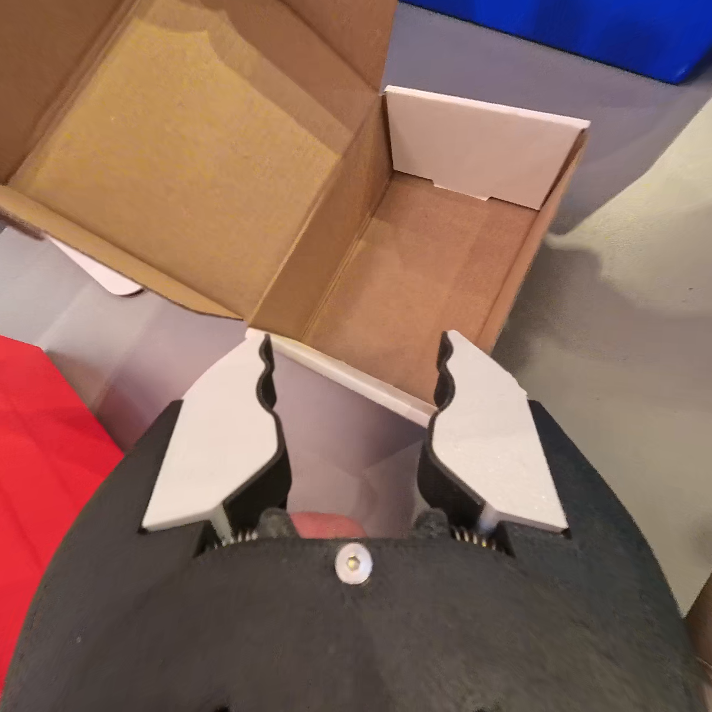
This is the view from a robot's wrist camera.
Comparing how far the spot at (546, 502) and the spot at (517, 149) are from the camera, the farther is the spot at (517, 149).
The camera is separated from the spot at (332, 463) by 17.7 cm.
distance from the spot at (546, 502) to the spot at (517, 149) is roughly 17.6 cm
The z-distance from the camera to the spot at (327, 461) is 17.8 cm.
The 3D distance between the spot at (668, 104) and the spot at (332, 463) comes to 30.3 cm.
